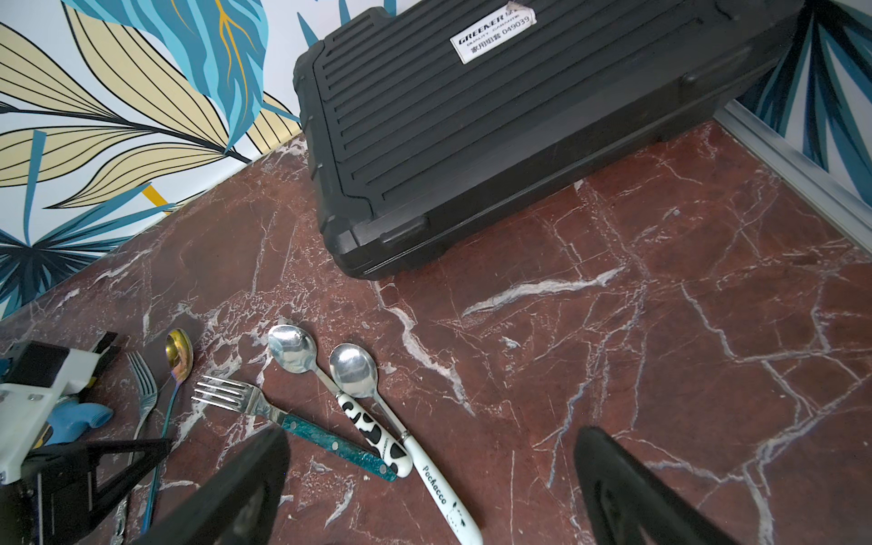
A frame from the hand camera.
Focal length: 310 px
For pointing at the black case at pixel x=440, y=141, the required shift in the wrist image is up.
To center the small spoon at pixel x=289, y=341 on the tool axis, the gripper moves 132 millimetres to the left and 96 millimetres down.
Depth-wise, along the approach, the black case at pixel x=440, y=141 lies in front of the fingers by 194 millimetres.
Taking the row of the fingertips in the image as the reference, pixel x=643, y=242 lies above it.
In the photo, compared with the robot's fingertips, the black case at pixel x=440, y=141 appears higher.
